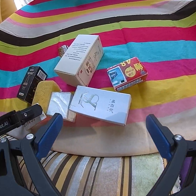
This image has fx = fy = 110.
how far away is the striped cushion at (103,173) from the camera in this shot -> Roughly 10.8 cm
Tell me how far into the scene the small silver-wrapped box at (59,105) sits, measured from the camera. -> Roughly 16.0 cm
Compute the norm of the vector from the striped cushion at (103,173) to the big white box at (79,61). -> Roughly 17.0 cm
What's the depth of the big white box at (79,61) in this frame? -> Roughly 17.0 cm
